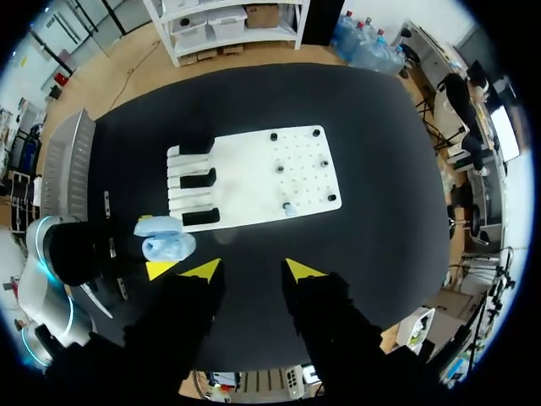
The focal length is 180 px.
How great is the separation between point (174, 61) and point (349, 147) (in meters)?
1.699

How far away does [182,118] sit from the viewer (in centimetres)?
31.4

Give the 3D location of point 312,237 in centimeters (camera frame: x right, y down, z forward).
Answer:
(8.8, 6.7, 28.7)

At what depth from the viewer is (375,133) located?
1.032ft

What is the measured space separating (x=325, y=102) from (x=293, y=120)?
0.304 ft

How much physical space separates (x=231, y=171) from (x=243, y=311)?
247mm

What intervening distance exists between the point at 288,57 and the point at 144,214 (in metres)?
1.624

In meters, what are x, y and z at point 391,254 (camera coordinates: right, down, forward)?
(0.271, 0.117, 0.280)

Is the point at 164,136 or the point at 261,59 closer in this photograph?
the point at 164,136

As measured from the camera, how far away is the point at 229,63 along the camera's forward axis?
1.199 m

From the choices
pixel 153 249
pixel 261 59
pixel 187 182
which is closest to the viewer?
pixel 153 249

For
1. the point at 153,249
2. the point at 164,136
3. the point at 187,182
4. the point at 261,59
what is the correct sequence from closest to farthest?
the point at 153,249
the point at 187,182
the point at 164,136
the point at 261,59

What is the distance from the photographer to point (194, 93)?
32.3 centimetres

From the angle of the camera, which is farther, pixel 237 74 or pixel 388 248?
pixel 237 74

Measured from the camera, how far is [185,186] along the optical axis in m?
0.266

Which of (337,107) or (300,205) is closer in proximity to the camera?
(300,205)

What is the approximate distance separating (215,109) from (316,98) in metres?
0.209

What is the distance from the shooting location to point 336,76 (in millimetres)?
334

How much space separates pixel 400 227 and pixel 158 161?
0.508m

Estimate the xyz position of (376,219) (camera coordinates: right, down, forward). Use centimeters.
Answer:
(22.5, 4.3, 29.1)

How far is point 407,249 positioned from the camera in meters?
0.280

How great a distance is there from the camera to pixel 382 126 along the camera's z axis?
1.042 feet

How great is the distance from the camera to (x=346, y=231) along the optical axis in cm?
28.8
